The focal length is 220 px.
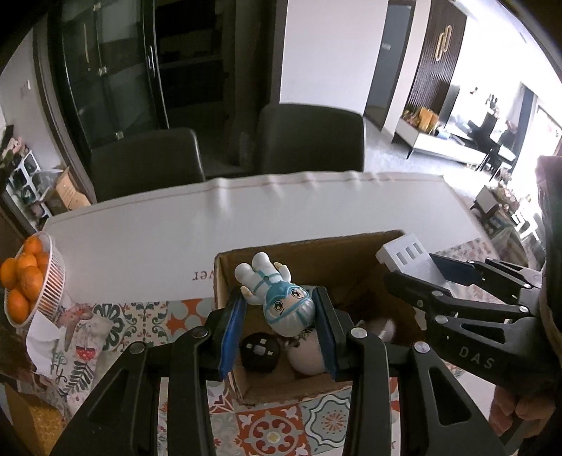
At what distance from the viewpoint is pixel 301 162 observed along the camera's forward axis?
694mm

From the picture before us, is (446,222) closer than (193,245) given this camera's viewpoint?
No

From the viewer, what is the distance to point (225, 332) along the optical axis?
82 millimetres

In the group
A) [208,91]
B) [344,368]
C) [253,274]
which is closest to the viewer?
[344,368]

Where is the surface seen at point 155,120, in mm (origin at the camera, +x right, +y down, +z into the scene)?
(-815, -779, 1103)

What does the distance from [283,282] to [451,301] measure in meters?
0.097

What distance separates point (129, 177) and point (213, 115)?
237.6cm

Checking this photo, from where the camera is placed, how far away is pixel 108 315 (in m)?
0.293

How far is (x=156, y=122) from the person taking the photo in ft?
3.644

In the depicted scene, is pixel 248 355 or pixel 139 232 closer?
pixel 248 355

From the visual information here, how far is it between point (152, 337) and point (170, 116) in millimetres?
3067

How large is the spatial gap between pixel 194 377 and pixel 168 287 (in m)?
0.338

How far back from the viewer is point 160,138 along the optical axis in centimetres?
45.7

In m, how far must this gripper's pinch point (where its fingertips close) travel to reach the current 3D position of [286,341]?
0.200

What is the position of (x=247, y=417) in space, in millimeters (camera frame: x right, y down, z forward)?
(-45, 261, 232)

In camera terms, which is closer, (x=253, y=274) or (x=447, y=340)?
(x=447, y=340)

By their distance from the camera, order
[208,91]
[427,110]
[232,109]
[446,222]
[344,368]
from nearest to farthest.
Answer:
[344,368]
[446,222]
[232,109]
[427,110]
[208,91]

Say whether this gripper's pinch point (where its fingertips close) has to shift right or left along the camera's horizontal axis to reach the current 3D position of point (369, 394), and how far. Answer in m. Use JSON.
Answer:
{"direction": "right", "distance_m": 0.028}

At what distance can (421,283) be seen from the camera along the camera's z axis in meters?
0.116

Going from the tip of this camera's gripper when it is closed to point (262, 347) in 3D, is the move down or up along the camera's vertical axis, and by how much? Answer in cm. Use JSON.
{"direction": "down", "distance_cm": 11.2}

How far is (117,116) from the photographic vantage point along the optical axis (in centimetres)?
96.9

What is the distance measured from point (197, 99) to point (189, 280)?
2965 mm

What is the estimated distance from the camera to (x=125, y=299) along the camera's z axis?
0.319 meters

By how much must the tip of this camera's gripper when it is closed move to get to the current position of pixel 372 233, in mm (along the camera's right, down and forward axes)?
(115, -41, 117)

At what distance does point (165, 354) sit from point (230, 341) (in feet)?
0.093

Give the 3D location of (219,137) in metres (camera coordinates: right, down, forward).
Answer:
(-0.611, -1.035, 1.988)

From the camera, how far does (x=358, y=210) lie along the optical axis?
48.6cm
